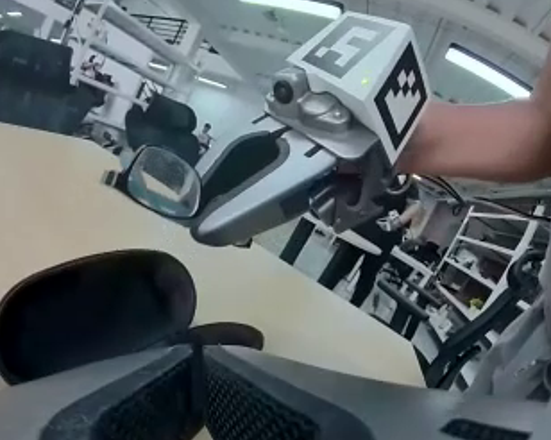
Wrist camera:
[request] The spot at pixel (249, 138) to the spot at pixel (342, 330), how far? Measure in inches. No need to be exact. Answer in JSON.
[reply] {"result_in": 13}
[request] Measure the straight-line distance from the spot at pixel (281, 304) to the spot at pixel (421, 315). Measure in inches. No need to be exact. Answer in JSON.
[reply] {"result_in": 32}
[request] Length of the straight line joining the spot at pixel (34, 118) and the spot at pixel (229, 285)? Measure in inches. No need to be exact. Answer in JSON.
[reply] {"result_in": 32}
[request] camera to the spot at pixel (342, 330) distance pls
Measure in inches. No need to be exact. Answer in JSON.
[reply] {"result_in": 16}
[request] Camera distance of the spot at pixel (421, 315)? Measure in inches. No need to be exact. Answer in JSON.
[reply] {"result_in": 38}
